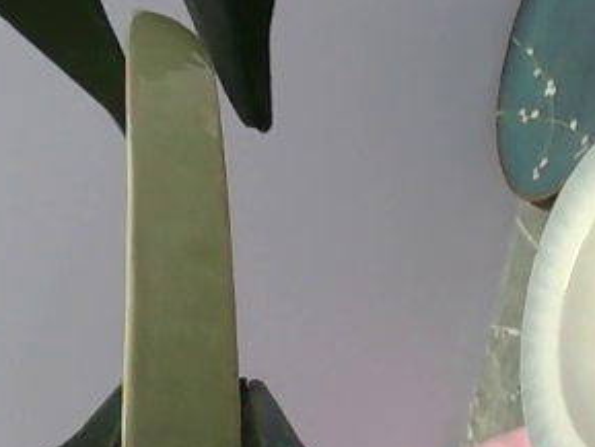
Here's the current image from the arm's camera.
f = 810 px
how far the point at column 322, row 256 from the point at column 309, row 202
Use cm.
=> Approx. 4.6 cm
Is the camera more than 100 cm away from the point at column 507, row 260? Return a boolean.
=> False
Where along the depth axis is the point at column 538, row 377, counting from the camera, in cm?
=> Approx. 48.3 cm
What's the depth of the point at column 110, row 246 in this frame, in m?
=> Approx. 0.660 m
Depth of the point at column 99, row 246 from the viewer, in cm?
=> Approx. 65.9 cm
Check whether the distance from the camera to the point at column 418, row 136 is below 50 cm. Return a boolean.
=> False
